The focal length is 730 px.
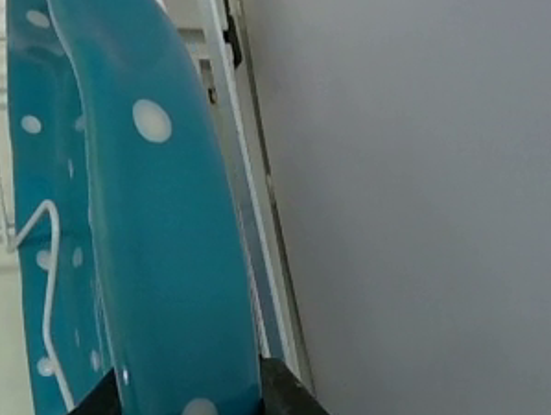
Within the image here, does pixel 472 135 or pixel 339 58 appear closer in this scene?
pixel 472 135

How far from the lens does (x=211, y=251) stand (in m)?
0.111

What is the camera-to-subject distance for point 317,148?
1.203 feet

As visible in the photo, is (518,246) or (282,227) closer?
(518,246)

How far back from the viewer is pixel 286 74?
0.380 meters

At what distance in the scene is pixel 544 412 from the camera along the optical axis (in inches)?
9.49

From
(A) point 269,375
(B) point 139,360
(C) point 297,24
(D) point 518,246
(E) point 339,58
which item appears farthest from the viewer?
(C) point 297,24

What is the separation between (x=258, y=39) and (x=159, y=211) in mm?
293

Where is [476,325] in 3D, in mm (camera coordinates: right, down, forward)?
(73, 43, 270)

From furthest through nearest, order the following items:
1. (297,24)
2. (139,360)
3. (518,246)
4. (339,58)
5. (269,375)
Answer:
(297,24) > (339,58) > (518,246) > (269,375) > (139,360)

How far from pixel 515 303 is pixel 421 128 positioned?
0.080 meters

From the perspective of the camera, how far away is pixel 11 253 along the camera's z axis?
0.297 m

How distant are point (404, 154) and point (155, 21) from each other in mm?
191

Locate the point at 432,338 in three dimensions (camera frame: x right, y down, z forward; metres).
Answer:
(0.062, 0.053, 0.294)

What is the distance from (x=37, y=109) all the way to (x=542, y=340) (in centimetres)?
17.9

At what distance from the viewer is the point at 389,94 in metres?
0.313

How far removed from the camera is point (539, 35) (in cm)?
23.9

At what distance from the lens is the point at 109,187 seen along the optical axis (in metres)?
0.108

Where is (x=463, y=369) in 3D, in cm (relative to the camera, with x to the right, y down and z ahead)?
(7.0, 6.1, 27.7)

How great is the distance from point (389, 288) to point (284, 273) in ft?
0.214

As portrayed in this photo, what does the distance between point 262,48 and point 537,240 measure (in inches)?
7.65

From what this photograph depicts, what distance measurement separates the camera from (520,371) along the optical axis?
25.1 centimetres
